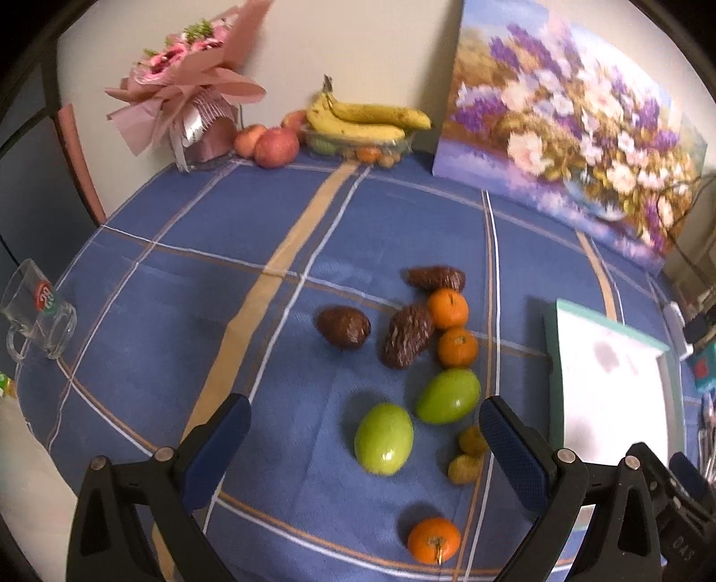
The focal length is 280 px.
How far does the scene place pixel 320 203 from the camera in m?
0.341

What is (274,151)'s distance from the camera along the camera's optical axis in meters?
0.367

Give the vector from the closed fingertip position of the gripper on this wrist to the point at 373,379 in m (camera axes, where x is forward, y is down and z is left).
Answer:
(0.088, 0.018, -0.010)

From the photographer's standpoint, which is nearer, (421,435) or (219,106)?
(421,435)

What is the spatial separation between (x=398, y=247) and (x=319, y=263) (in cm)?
9.1

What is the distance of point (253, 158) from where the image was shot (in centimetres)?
42.2

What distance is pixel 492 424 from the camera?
9.1cm

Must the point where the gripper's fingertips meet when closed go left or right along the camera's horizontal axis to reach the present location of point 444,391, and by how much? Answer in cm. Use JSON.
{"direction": "right", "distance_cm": 5.9}

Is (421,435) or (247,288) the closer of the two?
(421,435)

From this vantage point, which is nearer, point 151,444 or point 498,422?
point 498,422

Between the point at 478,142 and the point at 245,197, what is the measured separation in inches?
14.72

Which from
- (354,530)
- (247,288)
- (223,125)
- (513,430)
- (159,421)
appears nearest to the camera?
(513,430)

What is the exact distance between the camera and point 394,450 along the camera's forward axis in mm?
160

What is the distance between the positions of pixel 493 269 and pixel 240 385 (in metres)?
0.294

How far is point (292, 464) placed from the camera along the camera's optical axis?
0.175 m

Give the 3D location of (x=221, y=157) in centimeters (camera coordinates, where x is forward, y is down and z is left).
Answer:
(40.8, -29.8, 26.8)

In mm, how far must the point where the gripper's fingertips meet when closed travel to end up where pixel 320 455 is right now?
91

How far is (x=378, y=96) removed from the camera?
0.391m

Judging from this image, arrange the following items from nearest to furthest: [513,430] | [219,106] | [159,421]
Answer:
[513,430] → [159,421] → [219,106]

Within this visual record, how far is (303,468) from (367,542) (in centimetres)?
7.4

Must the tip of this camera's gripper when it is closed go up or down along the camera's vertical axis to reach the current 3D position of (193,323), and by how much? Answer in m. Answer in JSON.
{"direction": "up", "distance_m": 0.027}

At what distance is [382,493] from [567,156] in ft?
1.760

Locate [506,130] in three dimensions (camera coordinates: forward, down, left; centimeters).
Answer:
(32.2, -29.7, -23.2)

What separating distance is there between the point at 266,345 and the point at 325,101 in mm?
433

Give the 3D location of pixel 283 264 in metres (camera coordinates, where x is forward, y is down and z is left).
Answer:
(0.278, -0.052, 0.083)

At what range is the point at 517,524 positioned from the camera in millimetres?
149

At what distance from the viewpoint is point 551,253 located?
0.329 metres
